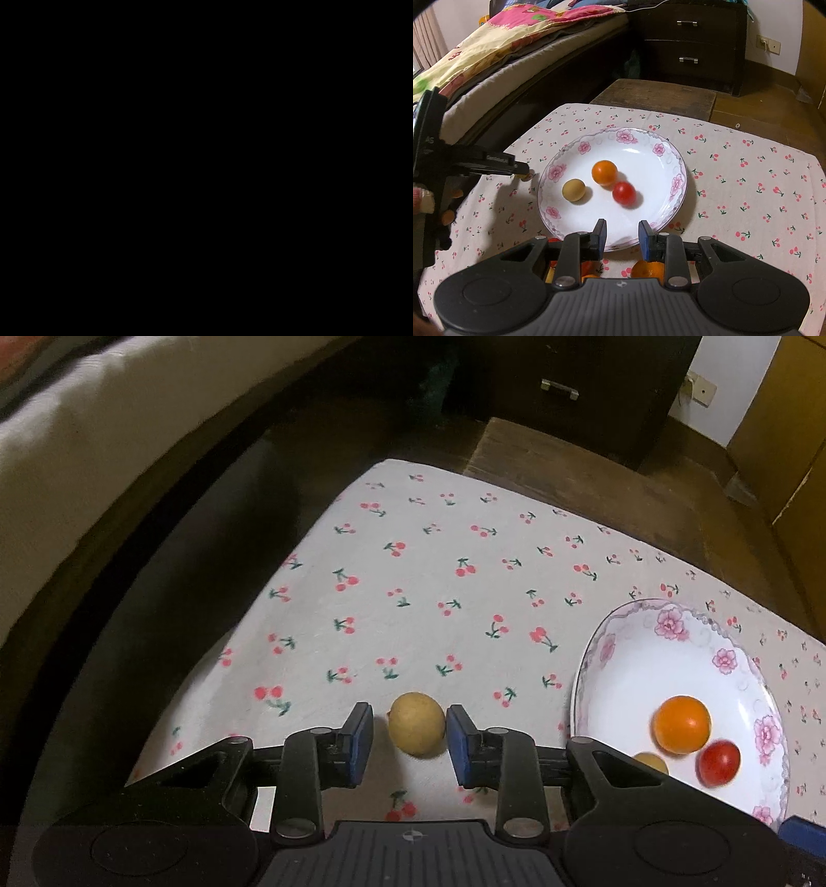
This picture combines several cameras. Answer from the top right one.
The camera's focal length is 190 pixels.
is the red tomato at pixel x=624, y=195 over 0.6 inches wide
Answer in JSON. -> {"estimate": true}
